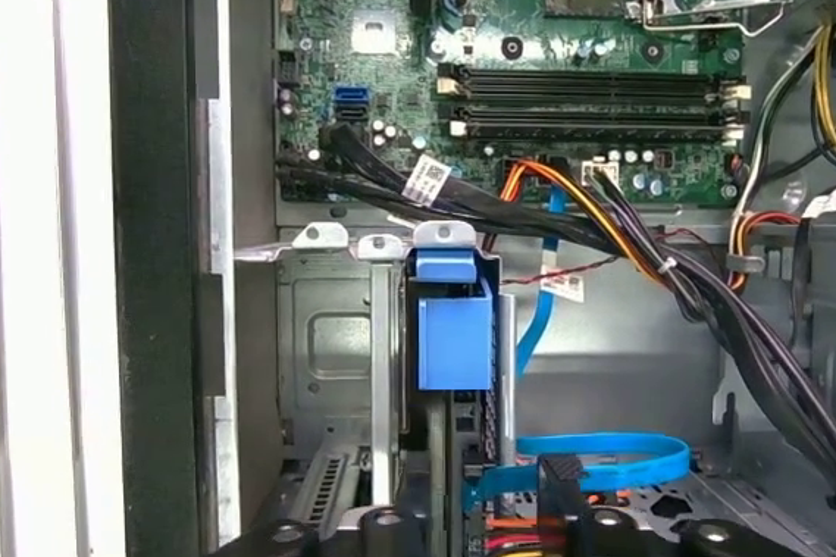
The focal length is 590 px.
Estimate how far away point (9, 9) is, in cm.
30.0
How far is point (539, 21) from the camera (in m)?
0.302
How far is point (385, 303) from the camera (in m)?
0.166
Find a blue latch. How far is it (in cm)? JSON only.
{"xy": [456, 325], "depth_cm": 16.5}
